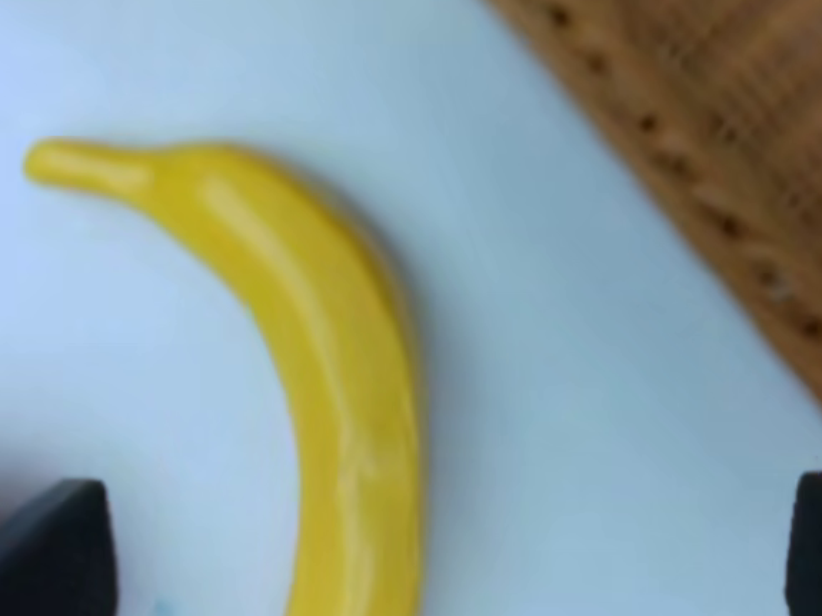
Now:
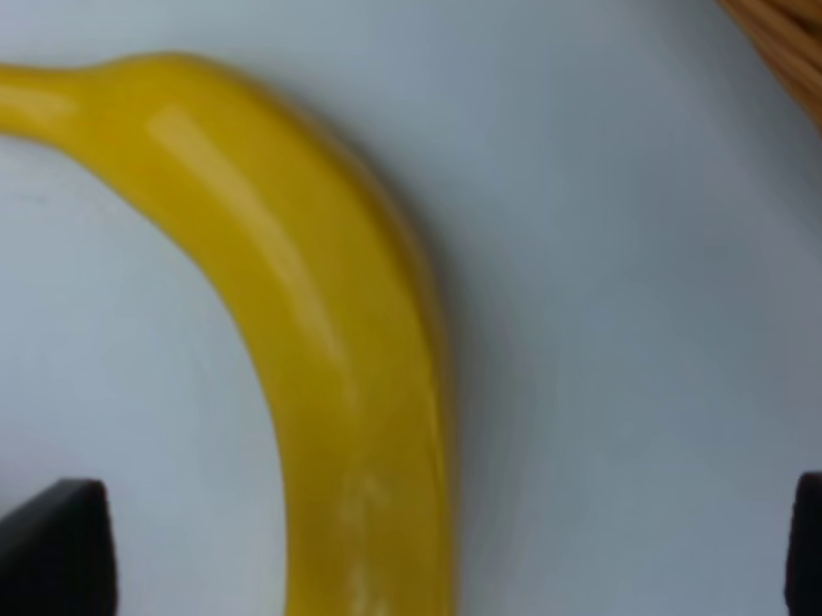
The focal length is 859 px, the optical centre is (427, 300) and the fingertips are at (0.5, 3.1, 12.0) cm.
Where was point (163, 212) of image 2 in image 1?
[212, 256]
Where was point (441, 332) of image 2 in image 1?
[416, 347]
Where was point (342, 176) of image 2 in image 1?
[344, 234]
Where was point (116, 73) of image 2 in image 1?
[178, 155]
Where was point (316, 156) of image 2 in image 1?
[326, 220]
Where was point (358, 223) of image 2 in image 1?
[356, 269]
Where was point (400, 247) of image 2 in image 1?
[387, 286]
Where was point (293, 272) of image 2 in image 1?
[309, 303]
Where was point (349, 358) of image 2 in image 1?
[348, 365]
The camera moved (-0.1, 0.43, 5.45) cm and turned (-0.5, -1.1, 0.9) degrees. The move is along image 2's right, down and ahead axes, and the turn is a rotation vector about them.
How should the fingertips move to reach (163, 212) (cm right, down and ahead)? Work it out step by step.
In image 1: (212, 256)
Lens distortion: small
Without the rotation = (212, 256) rotated by (0.5, 1.1, -0.9) degrees = (229, 252)
Parallax in x = 229 - 163 = 66 px
Pixels from centre = 229 - 427 = -198 px
Depth = (focal length · move right - pixels from centre · move ahead) / parallax = (859 · (-0.1) - (-198) · 5.45) / 66 = (-85.9 - (-1079.1)) / 66 = 993.2 / 66 = 15.0 cm
Right of the camera = (x - centre x) · depth / focal length = (163 - 427) · 15.0 / 859 = -4.6 cm
Down from the camera = (y - centre y) · depth / focal length = (212 - 300) · 15.0 / 859 = -1.5 cm
Offset = (right, down, depth) - fingertips = (-4.6, -1.5, 15.0) - (0.5, 3.1, 12.0) = (-5.1, -4.6, 3.0) cm
Would the fingertips close on that exact spot? no
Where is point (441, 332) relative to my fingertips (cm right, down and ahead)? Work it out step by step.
In image 1: (416, 347)
Lens distortion: small, but the point shifts too little to triangulate reliably
Estimated depth ≈ 15.9 cm
Right of the camera = (x - centre x) · depth / focal length = (441 - 427) · 15.9 / 859 = 0.3 cm
Down from the camera = (y - centre y) · depth / focal length = (332 - 300) · 15.9 / 859 = 0.6 cm
Offset = (right, down, depth) - fingertips = (0.3, 0.6, 15.9) - (0.5, 3.1, 12.0) = (-0.2, -2.5, 3.9) cm
Would the fingertips close on that exact spot? no
